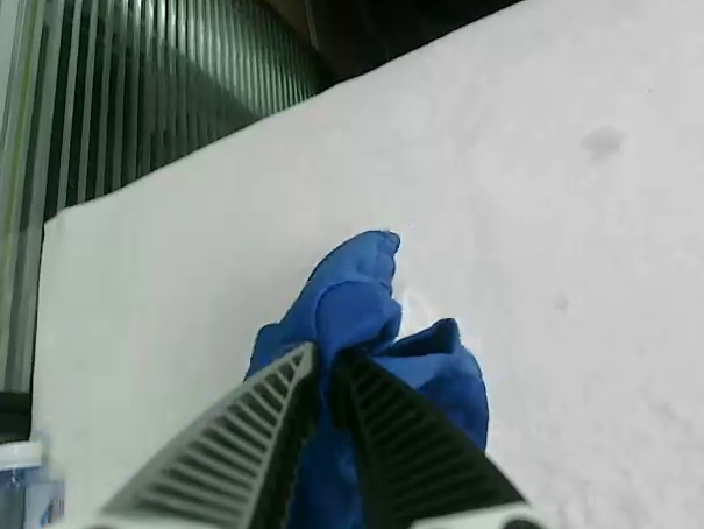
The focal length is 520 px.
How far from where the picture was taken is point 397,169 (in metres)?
0.357

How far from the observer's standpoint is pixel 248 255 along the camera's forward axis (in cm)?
39.5

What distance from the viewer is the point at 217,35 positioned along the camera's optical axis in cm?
83.1

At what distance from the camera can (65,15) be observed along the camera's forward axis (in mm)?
628

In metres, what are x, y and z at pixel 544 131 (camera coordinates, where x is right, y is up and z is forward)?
(0.116, 0.080, 0.318)

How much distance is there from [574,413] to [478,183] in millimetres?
143

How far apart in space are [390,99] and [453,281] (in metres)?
0.143

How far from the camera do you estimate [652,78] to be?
0.297m

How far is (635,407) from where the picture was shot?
26.0 centimetres

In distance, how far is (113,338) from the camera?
0.437 m

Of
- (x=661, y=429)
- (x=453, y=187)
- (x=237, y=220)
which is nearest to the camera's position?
(x=661, y=429)

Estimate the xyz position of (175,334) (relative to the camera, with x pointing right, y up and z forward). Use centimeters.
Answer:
(-13.7, -5.4, 40.8)

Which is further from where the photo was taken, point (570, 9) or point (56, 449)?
point (56, 449)

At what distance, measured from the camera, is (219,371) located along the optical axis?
0.380m

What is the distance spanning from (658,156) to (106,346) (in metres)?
0.419

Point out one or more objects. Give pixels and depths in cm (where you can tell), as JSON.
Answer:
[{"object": "white table", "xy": [584, 251], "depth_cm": 28.9}, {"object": "small bottle", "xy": [9, 484], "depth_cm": 38.6}, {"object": "blue shirt", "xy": [383, 322]}]

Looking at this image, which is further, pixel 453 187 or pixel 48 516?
pixel 48 516

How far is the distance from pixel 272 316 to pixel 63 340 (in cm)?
22.0
